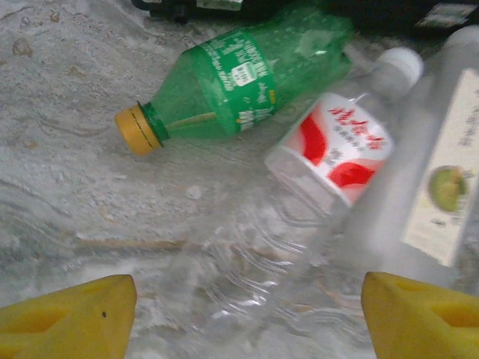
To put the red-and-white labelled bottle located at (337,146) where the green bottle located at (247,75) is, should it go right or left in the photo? Left.
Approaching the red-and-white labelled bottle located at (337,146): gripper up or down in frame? Up.
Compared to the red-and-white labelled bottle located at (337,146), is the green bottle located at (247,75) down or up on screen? Up.
